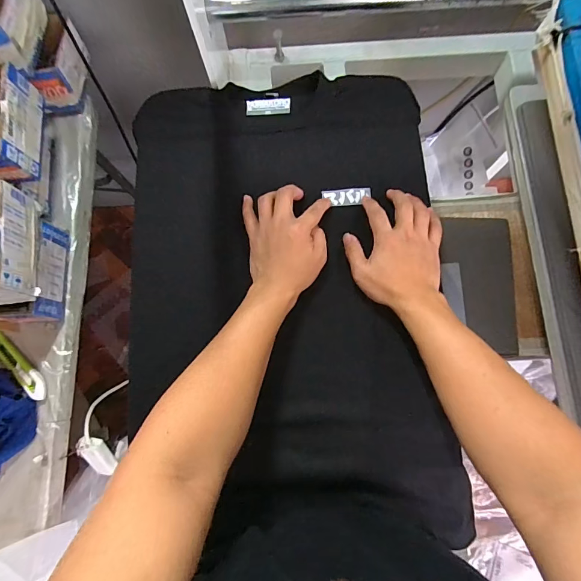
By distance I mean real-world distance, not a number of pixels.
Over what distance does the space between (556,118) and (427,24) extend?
1.653 ft

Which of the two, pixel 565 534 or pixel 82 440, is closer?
pixel 565 534

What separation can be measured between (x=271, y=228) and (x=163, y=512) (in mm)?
314

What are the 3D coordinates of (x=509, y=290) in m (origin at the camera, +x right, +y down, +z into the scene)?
(0.349, 0.000, 0.576)

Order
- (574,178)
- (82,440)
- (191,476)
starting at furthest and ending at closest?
1. (82,440)
2. (574,178)
3. (191,476)

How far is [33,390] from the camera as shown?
596mm

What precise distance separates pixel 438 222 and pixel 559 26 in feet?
0.823

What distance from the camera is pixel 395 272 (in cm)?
43.2

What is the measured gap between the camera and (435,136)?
3.657 ft

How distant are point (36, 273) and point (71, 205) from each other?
0.175 meters

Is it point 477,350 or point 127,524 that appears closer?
point 127,524

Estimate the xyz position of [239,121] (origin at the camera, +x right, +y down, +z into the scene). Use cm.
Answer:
(-7.7, -25.7, 54.7)

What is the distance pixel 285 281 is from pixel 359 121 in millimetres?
283

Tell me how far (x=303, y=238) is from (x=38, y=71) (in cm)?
57.3

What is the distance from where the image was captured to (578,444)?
0.283 m

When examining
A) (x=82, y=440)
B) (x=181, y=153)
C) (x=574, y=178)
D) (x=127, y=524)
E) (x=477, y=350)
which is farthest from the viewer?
(x=82, y=440)

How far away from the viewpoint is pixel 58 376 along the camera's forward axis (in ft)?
2.019

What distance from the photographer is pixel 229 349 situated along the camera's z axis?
37.1 centimetres

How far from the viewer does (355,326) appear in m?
0.472

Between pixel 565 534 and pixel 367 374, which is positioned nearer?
pixel 565 534

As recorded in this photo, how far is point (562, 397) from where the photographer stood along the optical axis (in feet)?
1.570

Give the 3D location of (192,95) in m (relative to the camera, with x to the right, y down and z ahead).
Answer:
(-0.154, -0.308, 0.569)

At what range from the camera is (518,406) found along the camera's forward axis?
0.313 metres
